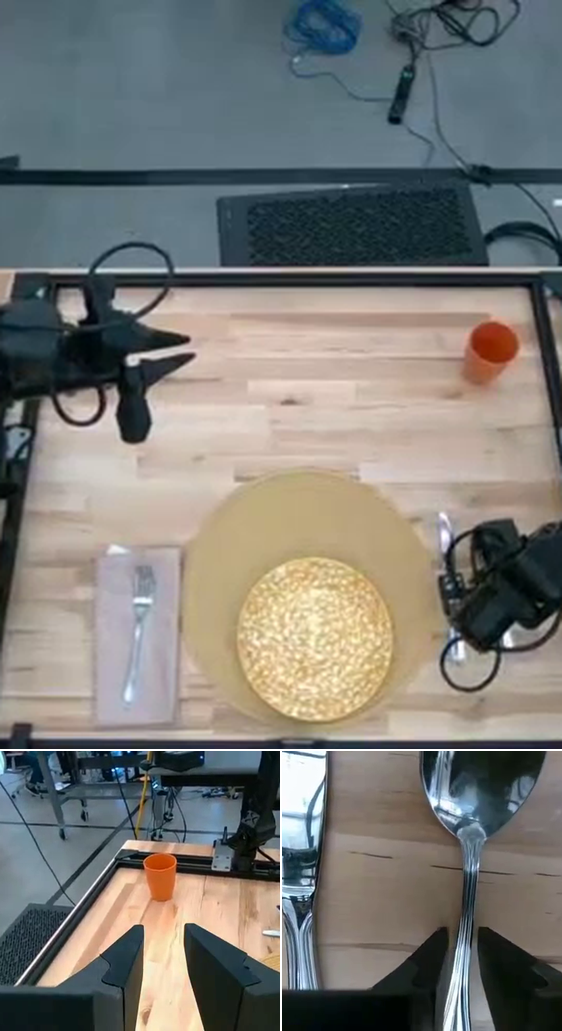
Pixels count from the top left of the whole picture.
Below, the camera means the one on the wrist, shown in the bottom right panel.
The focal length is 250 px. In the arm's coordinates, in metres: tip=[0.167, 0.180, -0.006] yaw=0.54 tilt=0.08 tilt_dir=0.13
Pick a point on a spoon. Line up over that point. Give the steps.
Spoon: at (479, 783)
Spot straight below the gripper: (463, 936)
Offset right in the picture ≈ 0.003 m
Offset up in the picture ≈ 0.060 m
Picture right, in the arm's axes = (cos(yaw), sin(yaw)) = (cos(0.54), sin(0.54)) = (0.858, 0.514)
Picture up, in the arm's axes = (-sin(yaw), cos(yaw)) = (-0.514, 0.858)
Move = offset right × picture right + offset up × picture up = 0.003 × (0.858, 0.514) + 0.060 × (-0.514, 0.858) = (-0.028, 0.053) m
Goal = tip + move = (0.167, 0.180) + (-0.028, 0.053) = (0.139, 0.233) m
Length of the move = √((-0.028)² + 0.053²) = 0.060 m
Lined up before moving (within 0.02 m)? 0.060 ≥ 0.02, so no
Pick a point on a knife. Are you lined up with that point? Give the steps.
Knife: at (293, 844)
Spot straight below the gripper: (463, 936)
Offset right in the picture ≈ -0.064 m
Offset up in the picture ≈ 0.039 m
Picture right, in the arm's axes = (cos(yaw), sin(yaw)) = (cos(0.54), sin(0.54)) = (0.858, 0.514)
Picture up, in the arm's axes = (-sin(yaw), cos(yaw)) = (-0.514, 0.858)
Move = offset right × picture right + offset up × picture up = -0.064 × (0.858, 0.514) + 0.039 × (-0.514, 0.858) = (-0.075, 0.001) m
Goal = tip + move = (0.167, 0.180) + (-0.075, 0.001) = (0.092, 0.181) m
Length of the move = √((-0.075)² + 0.001²) = 0.075 m
Lined up (within 0.02 m)? 0.075 ≥ 0.02, so no
